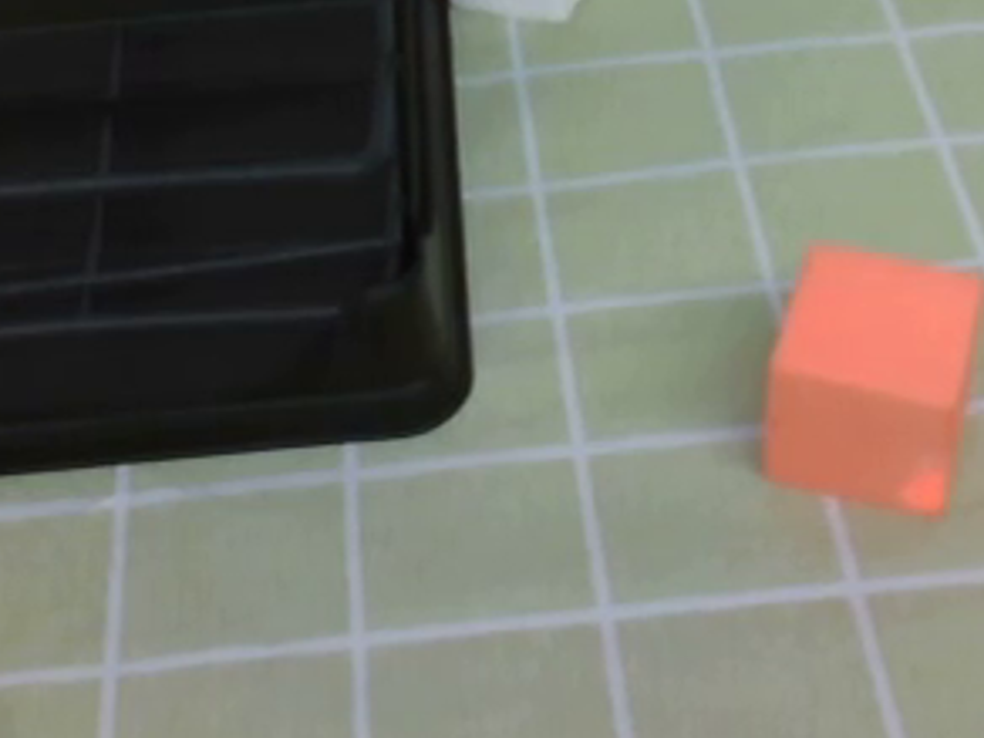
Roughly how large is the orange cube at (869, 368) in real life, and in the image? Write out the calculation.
Actual span: about 5.3 cm
Opposite edges: (844, 501), (892, 257)
Span in the image = sqrt((892 - 844)^2 + (501 - 257)^2) = 249 px
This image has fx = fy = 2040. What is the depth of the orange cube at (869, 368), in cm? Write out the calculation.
Depth = focal length * actual span / span in the image = 2040 * 5.3 / 249 = 43.4 cm
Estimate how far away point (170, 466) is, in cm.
45.5
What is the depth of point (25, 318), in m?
0.445
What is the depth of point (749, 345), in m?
0.471
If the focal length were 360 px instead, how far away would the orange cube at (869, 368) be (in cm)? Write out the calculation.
Depth = focal length * actual span / span in the image = 360 * 5.3 / 249 = 7.7 cm
